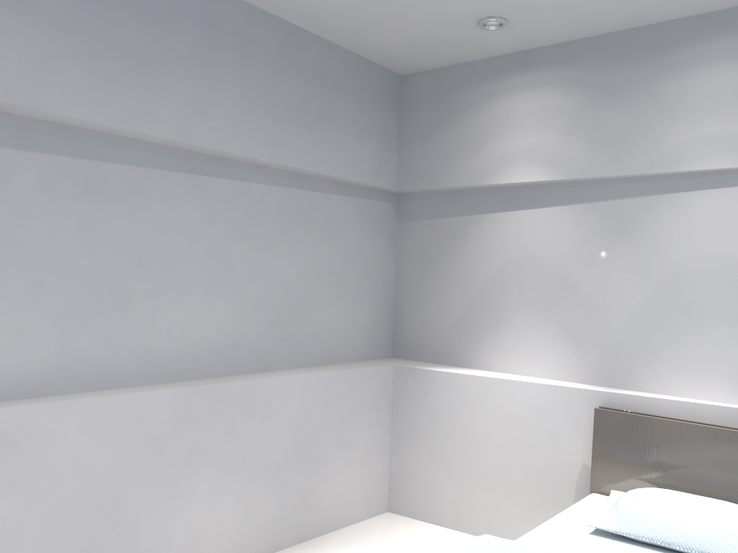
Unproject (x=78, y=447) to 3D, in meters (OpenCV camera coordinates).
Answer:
(-1.15, 0.68, 2.54)

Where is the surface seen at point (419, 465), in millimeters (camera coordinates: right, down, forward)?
(298, 1124, 3799)

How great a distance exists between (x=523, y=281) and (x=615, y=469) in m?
1.12

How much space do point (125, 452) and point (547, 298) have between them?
229 cm

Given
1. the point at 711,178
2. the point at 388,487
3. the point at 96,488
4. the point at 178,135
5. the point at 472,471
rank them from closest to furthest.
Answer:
the point at 96,488, the point at 178,135, the point at 711,178, the point at 472,471, the point at 388,487

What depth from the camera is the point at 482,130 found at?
148 inches

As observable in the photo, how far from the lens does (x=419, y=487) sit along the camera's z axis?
3.80m

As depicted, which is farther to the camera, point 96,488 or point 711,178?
point 711,178

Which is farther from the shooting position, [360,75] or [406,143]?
[406,143]

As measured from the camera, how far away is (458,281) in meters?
3.96

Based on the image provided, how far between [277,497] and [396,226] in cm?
189

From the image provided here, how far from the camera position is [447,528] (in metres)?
3.68

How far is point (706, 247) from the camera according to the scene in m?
3.06

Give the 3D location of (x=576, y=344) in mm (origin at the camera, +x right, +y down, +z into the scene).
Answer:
(1127, 369, 3463)

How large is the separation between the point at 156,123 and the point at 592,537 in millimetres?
2487

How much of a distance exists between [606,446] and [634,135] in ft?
5.13

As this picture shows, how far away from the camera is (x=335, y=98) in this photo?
3.64m

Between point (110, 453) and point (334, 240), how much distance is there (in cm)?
174

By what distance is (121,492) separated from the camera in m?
2.67

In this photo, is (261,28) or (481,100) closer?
(261,28)

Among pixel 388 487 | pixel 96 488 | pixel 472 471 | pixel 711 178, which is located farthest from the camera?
pixel 388 487

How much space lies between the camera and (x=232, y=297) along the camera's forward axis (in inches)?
128

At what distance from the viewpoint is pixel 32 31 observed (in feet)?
7.67
